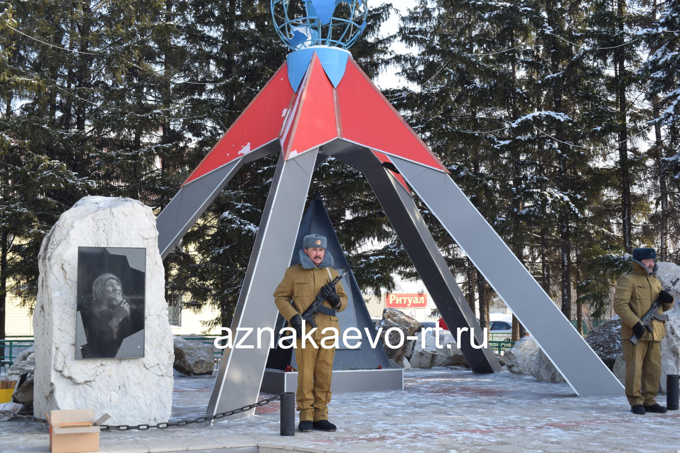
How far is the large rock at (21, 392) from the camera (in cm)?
716.8
